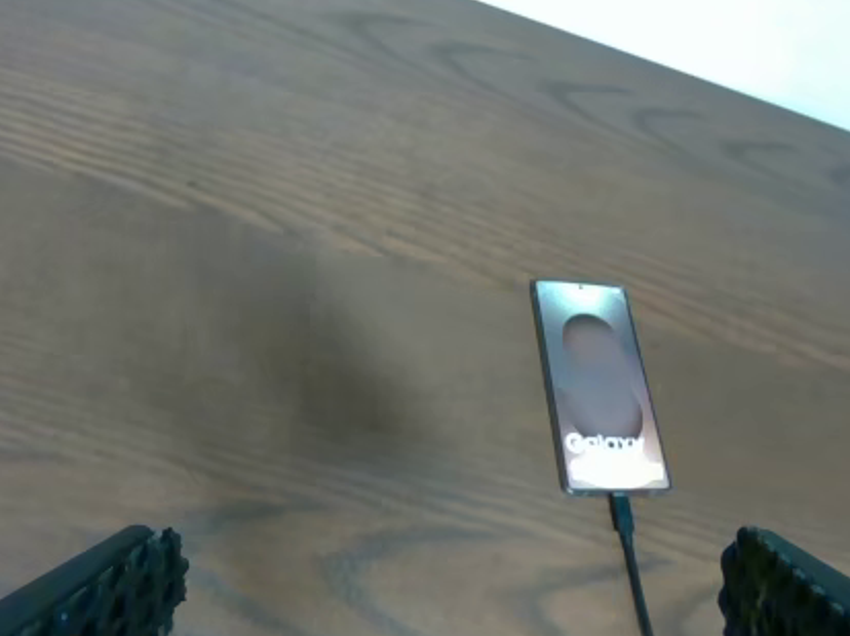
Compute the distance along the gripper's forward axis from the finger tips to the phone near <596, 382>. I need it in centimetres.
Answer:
34 cm
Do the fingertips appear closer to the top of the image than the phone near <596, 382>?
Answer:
no
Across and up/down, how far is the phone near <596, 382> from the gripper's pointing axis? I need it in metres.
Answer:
0.10 m to the right; 0.17 m down
